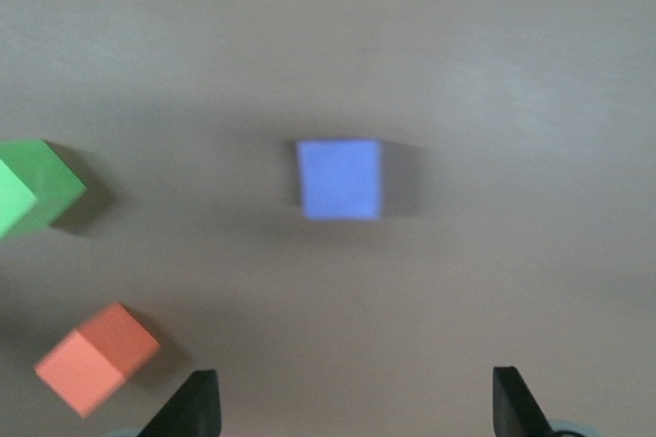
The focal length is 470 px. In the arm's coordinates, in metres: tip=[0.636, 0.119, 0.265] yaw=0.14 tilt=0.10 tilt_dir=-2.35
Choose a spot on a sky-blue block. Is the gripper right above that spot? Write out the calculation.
Sky-blue block: at (341, 172)
Where the gripper would land: (396, 217)
Gap right in the picture ≈ -0.040 m
Gap up in the picture ≈ 0.048 m
Picture right, in the arm's axes = (cos(yaw), sin(yaw)) = (cos(0.14), sin(0.14)) = (0.990, 0.140)
Picture up, in the arm's axes = (-sin(yaw), cos(yaw)) = (-0.140, 0.990)
Move = gap right * picture right + gap up * picture up = -0.040 * (0.990, 0.140) + 0.048 * (-0.140, 0.990) = (-0.046, 0.042) m
New position = tip + move = (0.636, 0.119) + (-0.046, 0.042) = (0.590, 0.161) m
Distance to move = sqrt((-0.046)^2 + 0.042^2) = 0.062 m
Lined up (within 0.02 m)? 0.062 >= 0.02, so no
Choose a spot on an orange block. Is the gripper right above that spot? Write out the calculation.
Orange block: at (98, 358)
Where the gripper would land: (396, 217)
Gap right in the picture ≈ -0.260 m
Gap up in the picture ≈ -0.112 m
Picture right, in the arm's axes = (cos(yaw), sin(yaw)) = (cos(0.14), sin(0.14)) = (0.990, 0.140)
Picture up, in the arm's axes = (-sin(yaw), cos(yaw)) = (-0.140, 0.990)
Move = gap right * picture right + gap up * picture up = -0.260 * (0.990, 0.140) + (-0.112) * (-0.140, 0.990) = (-0.242, -0.147) m
New position = tip + move = (0.636, 0.119) + (-0.242, -0.147) = (0.394, -0.028) m
Distance to move = sqrt((-0.242)^2 + (-0.147)^2) = 0.283 m
Lined up (within 0.02 m)? 0.283 >= 0.02, so no
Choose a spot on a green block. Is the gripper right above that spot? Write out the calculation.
Green block: at (39, 187)
Where the gripper would land: (396, 217)
Gap right in the picture ≈ -0.294 m
Gap up in the picture ≈ 0.039 m
Picture right, in the arm's axes = (cos(yaw), sin(yaw)) = (cos(0.14), sin(0.14)) = (0.990, 0.140)
Picture up, in the arm's axes = (-sin(yaw), cos(yaw)) = (-0.140, 0.990)
Move = gap right * picture right + gap up * picture up = -0.294 * (0.990, 0.140) + 0.039 * (-0.140, 0.990) = (-0.297, -0.003) m
New position = tip + move = (0.636, 0.119) + (-0.297, -0.003) = (0.339, 0.116) m
Distance to move = sqrt((-0.297)^2 + (-0.003)^2) = 0.297 m
Lined up (within 0.02 m)? 0.297 >= 0.02, so no
